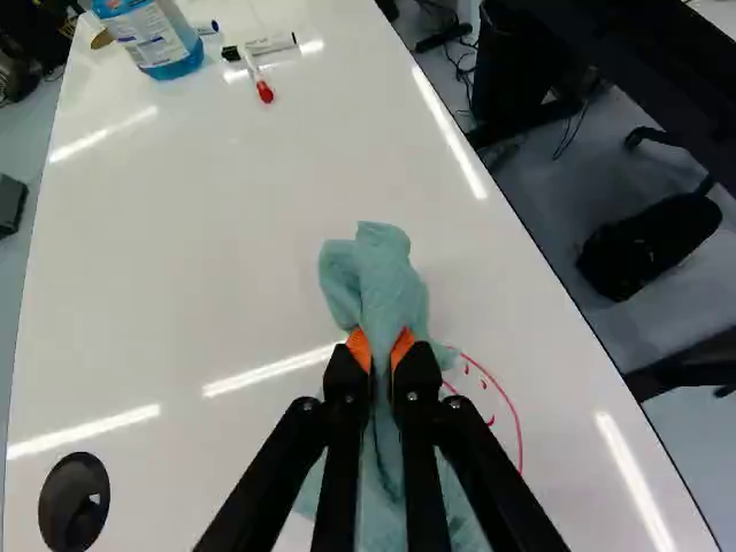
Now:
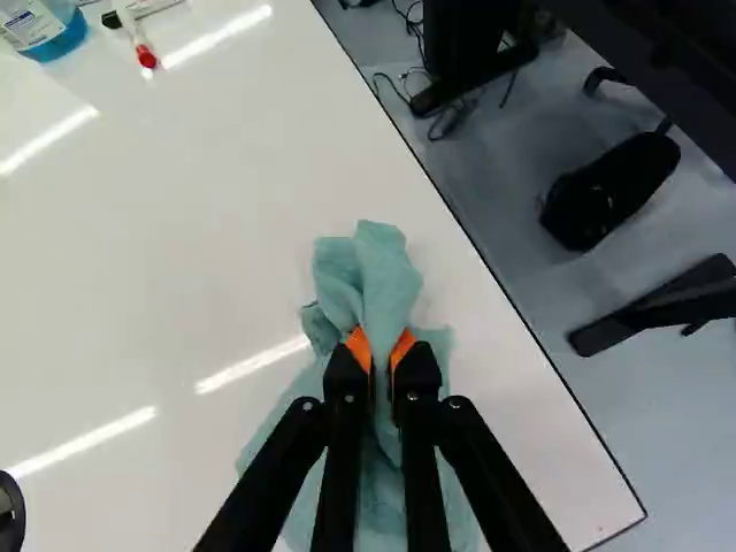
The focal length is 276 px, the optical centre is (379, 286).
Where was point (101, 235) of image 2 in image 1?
[217, 242]
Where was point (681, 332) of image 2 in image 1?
[715, 393]
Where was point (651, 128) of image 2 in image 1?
[691, 188]
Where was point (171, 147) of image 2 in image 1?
[285, 173]
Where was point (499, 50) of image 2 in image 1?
[543, 102]
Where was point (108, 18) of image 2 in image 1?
[228, 52]
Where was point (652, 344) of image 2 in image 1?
[685, 403]
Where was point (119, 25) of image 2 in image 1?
[236, 59]
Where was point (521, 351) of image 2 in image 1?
[609, 393]
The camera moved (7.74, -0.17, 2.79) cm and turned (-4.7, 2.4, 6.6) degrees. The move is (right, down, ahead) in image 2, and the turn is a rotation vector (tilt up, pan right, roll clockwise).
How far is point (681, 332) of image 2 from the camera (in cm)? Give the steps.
In image 1: (715, 393)
Lens distortion: too large to triangulate
Estimated depth ≈ 87.6 cm
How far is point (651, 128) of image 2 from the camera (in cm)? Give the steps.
In image 1: (691, 188)
Lens distortion: too large to triangulate
Estimated depth ≈ 104.9 cm
